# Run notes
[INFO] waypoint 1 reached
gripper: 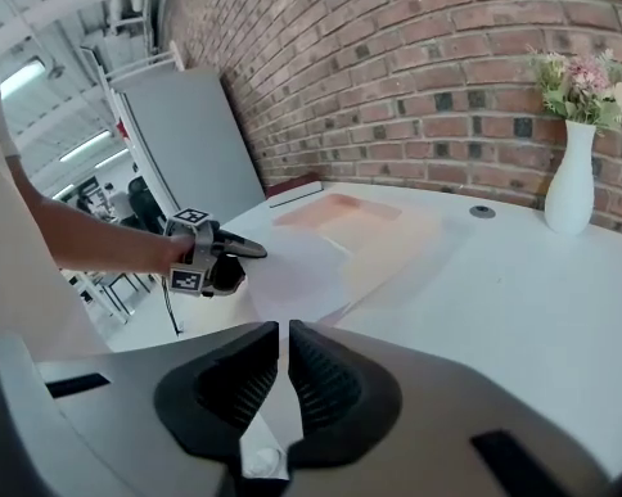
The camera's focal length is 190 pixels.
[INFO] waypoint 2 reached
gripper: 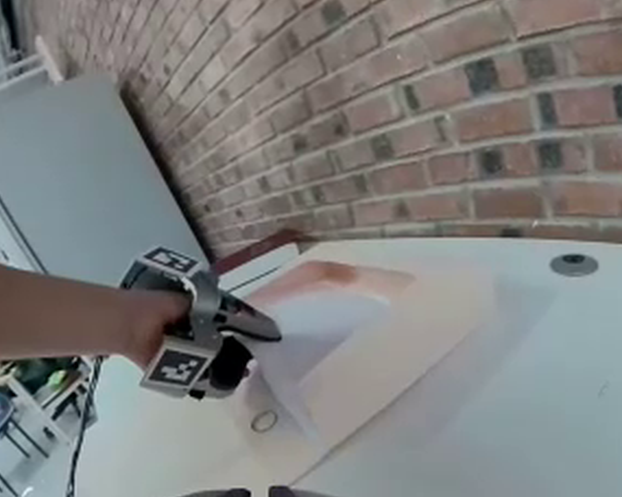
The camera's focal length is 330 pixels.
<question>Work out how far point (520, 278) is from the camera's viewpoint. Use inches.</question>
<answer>15.6 inches</answer>
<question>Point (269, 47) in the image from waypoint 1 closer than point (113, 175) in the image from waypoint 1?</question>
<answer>Yes</answer>
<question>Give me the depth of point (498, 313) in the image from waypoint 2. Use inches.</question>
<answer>13.8 inches</answer>
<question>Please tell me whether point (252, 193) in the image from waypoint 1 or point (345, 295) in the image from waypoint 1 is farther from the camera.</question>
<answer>Point (252, 193) in the image from waypoint 1</answer>
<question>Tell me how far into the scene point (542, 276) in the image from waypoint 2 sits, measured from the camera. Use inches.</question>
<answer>15.1 inches</answer>
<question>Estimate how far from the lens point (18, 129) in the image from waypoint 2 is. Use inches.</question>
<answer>32.2 inches</answer>
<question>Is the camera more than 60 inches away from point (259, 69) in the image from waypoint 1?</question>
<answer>No</answer>
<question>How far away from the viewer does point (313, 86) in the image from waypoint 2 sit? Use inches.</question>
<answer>25.2 inches</answer>
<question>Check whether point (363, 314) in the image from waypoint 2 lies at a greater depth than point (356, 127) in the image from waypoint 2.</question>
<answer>No</answer>
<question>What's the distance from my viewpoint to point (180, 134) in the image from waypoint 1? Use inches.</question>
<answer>30.3 inches</answer>
